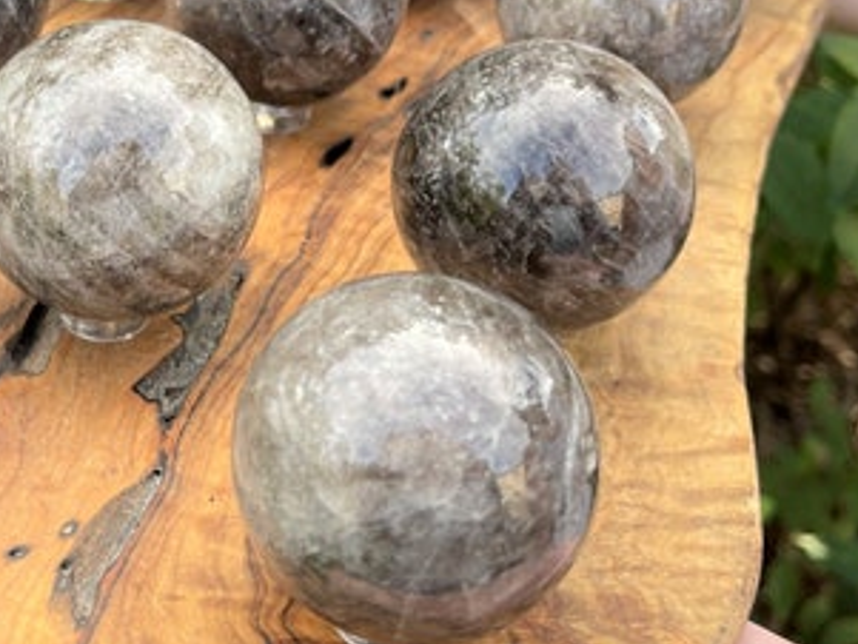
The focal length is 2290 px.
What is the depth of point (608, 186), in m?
0.38
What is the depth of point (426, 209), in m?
0.39
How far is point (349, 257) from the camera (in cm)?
42.5
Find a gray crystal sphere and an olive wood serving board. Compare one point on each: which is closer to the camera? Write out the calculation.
Gray crystal sphere: pixel (414, 460), depth ≈ 32.7 cm
Olive wood serving board: pixel (135, 471), depth ≈ 38.0 cm
Comparison: 32.7 < 38.0
Answer: gray crystal sphere
